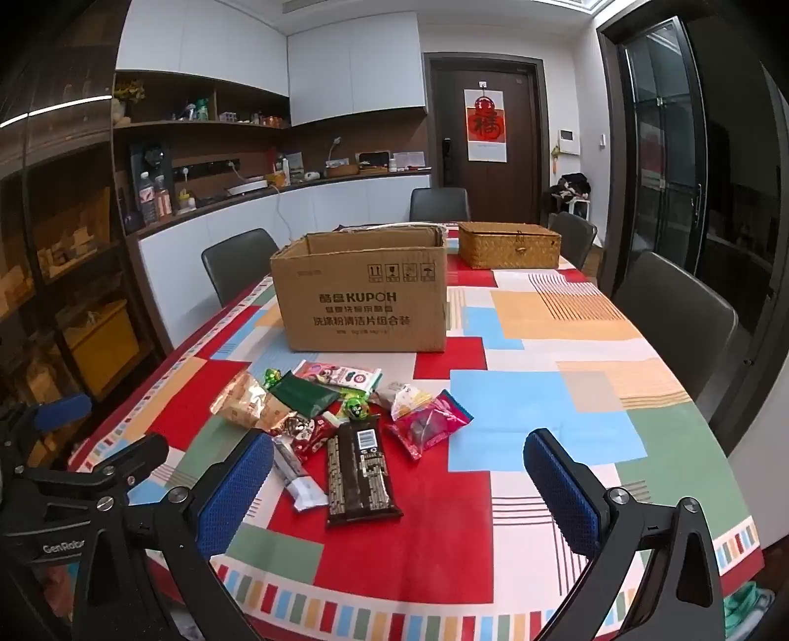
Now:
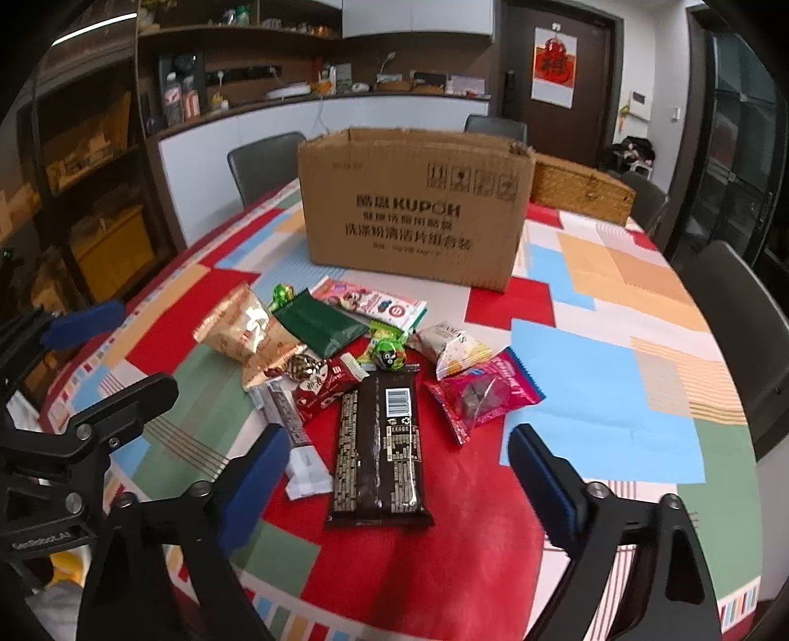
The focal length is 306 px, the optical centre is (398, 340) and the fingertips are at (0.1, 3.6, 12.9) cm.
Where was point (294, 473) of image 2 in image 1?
[299, 494]
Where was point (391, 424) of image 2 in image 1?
[363, 453]
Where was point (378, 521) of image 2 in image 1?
[362, 518]
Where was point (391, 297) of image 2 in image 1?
[355, 369]
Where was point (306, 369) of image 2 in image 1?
[298, 426]
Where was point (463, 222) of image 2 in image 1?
[400, 304]
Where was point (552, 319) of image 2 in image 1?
[484, 364]
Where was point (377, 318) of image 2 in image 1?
[346, 386]
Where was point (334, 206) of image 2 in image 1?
[303, 304]
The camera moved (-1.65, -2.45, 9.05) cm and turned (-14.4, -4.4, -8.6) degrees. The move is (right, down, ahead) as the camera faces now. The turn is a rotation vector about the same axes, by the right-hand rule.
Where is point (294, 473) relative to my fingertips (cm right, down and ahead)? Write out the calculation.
In image 1: (299, 494)
Lens distortion: too large to triangulate
Depth ~ 16.8 cm
Right of the camera ~ -6.4 cm
Down from the camera ~ 8.2 cm
From the fingertips = (right, down, depth) - fingertips = (-6.4, 8.2, 16.8) - (0.1, 3.6, 12.9) = (-6.5, 4.6, 3.9) cm
If I closed now, would that point be between the fingertips? no
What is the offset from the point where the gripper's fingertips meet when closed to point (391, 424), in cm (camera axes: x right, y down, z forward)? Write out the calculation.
In image 1: (363, 453)
Lens distortion: too large to triangulate
Depth ~ 19.6 cm
Right of the camera = (x - centre x) * depth / focal length = (391 - 398) * 19.6 / 306 = -0.4 cm
Down from the camera = (y - centre y) * depth / focal length = (424 - 340) * 19.6 / 306 = 5.4 cm
From the fingertips = (right, down, depth) - fingertips = (-0.4, 5.4, 19.6) - (0.1, 3.6, 12.9) = (-0.5, 1.8, 6.7) cm
If I closed now, would that point be between the fingertips? no
